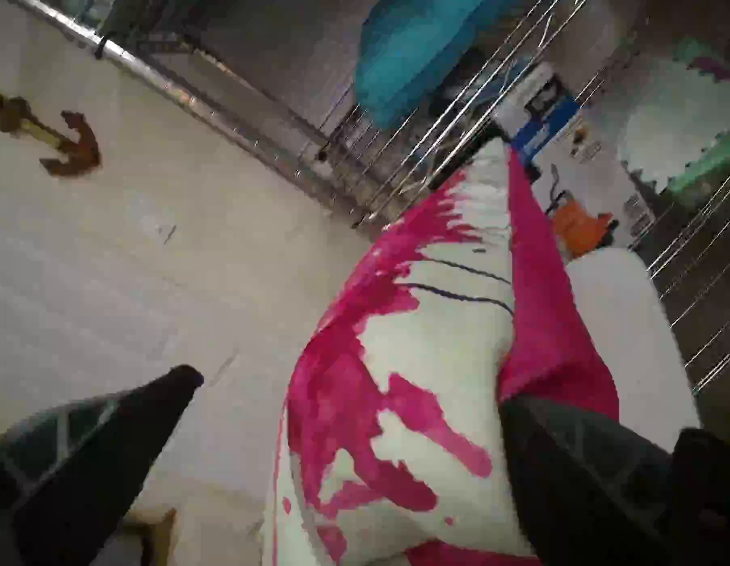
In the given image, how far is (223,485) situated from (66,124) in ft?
4.647

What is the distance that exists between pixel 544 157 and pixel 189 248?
0.815 meters

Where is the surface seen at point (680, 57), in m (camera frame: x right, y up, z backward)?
(0.571, 0.397, -0.607)

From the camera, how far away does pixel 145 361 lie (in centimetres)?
114.6

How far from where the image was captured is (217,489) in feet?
4.938

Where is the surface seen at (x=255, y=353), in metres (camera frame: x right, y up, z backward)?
(-0.332, -0.219, -1.189)

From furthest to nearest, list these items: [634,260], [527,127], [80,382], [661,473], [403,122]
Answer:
[80,382] → [403,122] → [527,127] → [634,260] → [661,473]

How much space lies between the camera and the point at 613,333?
1.217ft

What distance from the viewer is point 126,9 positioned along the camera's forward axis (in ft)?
1.229

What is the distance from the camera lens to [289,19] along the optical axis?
29.60 inches

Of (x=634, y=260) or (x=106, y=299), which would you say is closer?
(x=634, y=260)

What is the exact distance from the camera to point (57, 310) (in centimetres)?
100.6

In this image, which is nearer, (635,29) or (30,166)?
(30,166)

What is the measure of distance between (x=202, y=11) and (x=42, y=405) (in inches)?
52.95

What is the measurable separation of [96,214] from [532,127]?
3.089 feet

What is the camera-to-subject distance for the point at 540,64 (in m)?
0.432

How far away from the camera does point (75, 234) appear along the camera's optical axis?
0.887 metres
